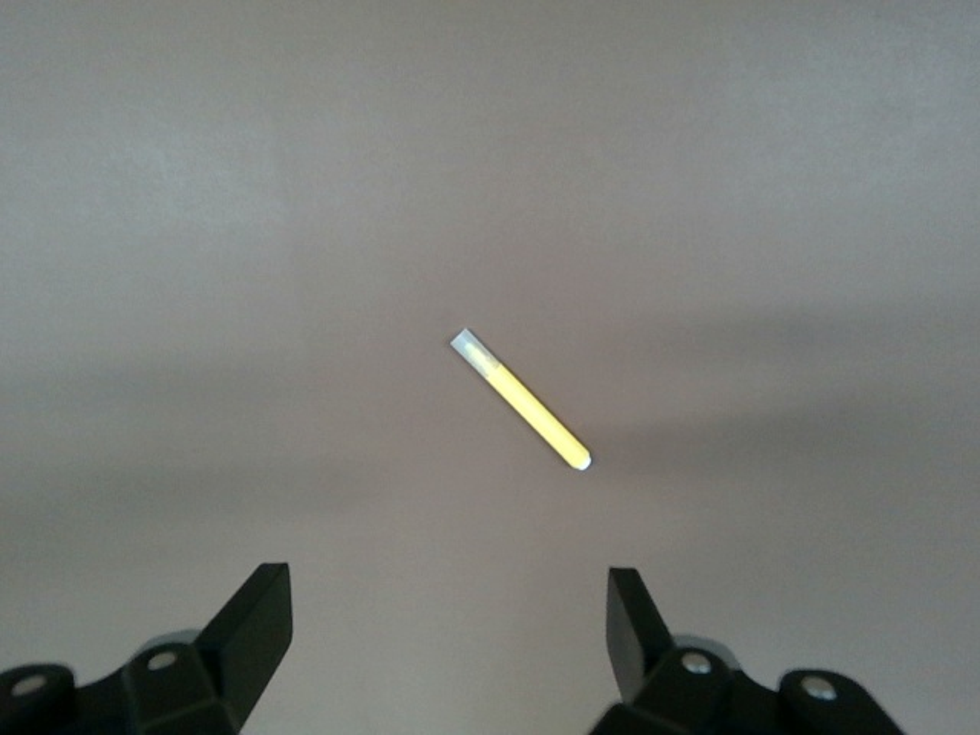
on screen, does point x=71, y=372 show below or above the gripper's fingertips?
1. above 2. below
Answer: 1. above
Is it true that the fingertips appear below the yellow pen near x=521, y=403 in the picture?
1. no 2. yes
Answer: 2. yes
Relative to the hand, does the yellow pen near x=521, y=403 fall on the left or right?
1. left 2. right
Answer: 2. right
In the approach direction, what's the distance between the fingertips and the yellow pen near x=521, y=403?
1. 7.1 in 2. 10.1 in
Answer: 2. 10.1 in
